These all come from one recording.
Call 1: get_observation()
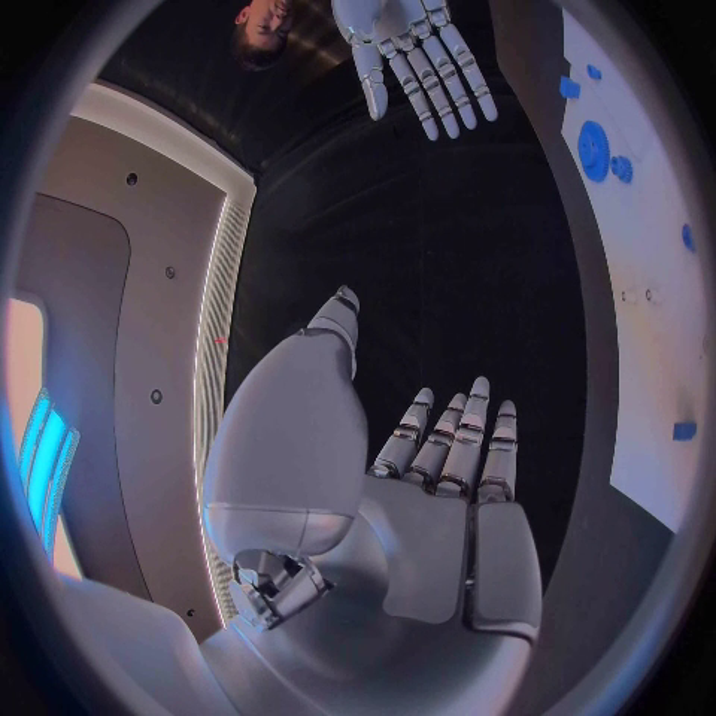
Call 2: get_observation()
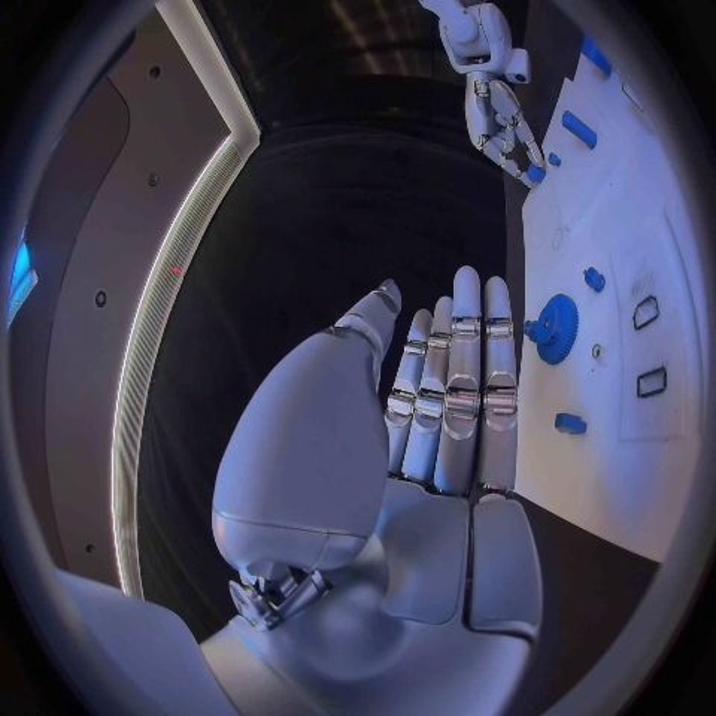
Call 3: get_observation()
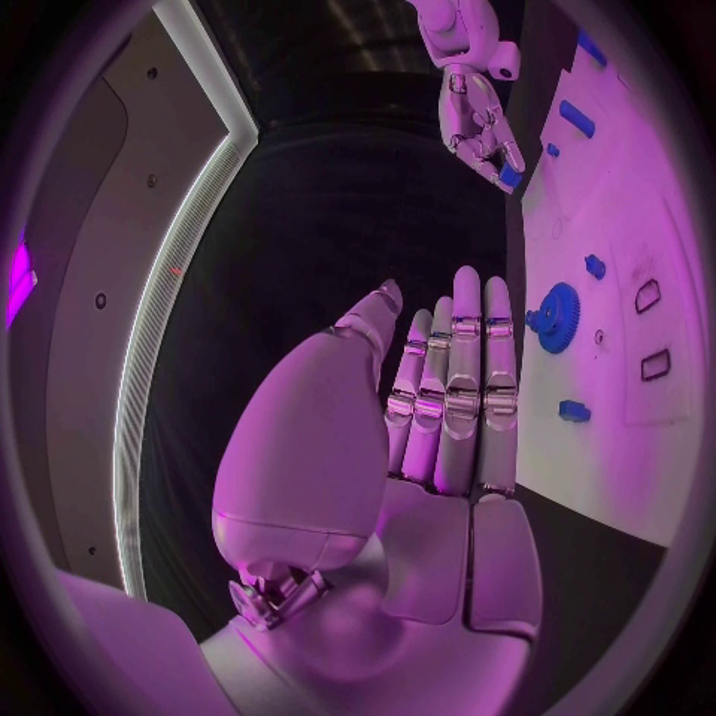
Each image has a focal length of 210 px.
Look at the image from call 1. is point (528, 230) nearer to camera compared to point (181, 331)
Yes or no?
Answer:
yes
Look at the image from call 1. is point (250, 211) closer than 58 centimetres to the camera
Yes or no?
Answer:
no
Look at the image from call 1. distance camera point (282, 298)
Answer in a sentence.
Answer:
It's 85.3 centimetres away.
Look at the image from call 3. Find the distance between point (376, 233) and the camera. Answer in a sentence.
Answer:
Point (376, 233) sits about 63.1 centimetres away.
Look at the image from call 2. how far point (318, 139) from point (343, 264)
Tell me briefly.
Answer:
72.6 centimetres or so.
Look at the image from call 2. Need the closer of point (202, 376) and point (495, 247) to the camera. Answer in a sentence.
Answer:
Point (495, 247) sits closer.
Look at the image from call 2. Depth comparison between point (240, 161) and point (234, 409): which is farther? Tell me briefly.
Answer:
Probably point (240, 161).
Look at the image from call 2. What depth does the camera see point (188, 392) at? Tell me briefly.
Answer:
Somewhere near 77.7 centimetres.
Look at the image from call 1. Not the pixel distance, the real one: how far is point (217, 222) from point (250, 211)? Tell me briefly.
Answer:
Estimated: 24.7 centimetres.
